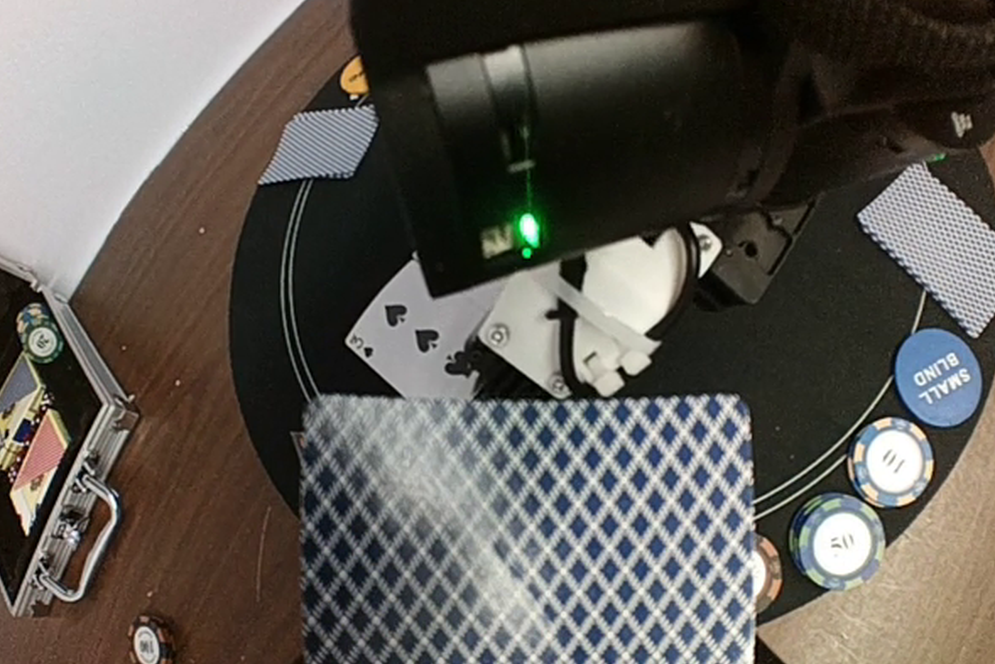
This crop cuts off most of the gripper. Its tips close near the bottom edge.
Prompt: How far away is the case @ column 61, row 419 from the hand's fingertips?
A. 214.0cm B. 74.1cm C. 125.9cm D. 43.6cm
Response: D. 43.6cm

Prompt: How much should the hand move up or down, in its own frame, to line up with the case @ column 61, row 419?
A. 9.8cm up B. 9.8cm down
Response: B. 9.8cm down

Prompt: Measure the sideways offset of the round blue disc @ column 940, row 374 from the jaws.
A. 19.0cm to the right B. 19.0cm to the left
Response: A. 19.0cm to the right

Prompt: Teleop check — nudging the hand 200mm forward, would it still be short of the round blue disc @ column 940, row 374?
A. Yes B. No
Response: B. No

